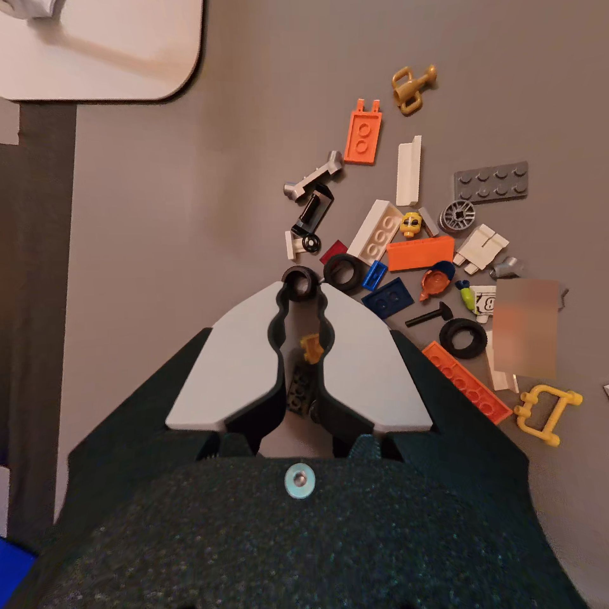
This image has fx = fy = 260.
Find the depth of the grey plate near (491, 182).
[1] 18.7 cm [2] 12.9 cm
Answer: [2]
Length of the straight line joining the small black tyre near (299, 271) and the gold trophy near (412, 87)?
[1] 10.8 cm [2] 20.2 cm
Answer: [1]
Check: the gold trophy near (412, 87) nearer than 31 cm to camera?
[1] No [2] Yes
Answer: [2]
Tell me the distance from the viewpoint to point (281, 64).
[1] 14.5 cm [2] 7.3 cm
Answer: [1]
How far does point (356, 130) sit from point (33, 27)?
[1] 22.5 cm [2] 10.7 cm [3] 5.1 cm
Answer: [1]
point (424, 384) further from lens than point (427, 49)
[1] Yes [2] No
Answer: [2]
